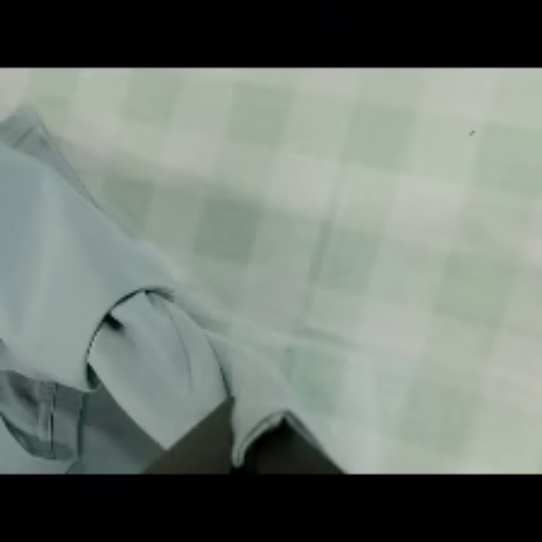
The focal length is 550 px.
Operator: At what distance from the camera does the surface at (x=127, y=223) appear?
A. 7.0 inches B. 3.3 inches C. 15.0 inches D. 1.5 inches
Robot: C
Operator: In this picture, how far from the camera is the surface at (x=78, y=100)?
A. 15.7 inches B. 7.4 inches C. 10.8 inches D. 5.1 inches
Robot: A
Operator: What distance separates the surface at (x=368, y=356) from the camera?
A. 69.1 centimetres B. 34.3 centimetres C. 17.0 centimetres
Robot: B
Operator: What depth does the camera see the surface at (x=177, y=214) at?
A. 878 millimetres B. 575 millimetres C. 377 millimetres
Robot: C
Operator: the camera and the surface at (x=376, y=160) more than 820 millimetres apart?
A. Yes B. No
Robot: B
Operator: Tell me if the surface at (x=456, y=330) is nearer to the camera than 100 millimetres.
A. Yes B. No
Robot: B
